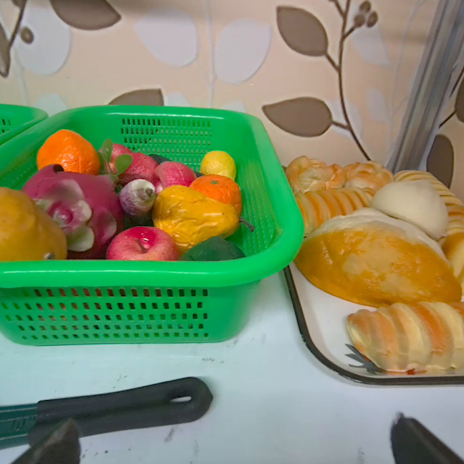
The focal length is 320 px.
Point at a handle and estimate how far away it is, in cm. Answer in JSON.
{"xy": [174, 401], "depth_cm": 21.0}
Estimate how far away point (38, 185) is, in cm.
25.1
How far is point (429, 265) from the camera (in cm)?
26.9
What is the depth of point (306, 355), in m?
0.249
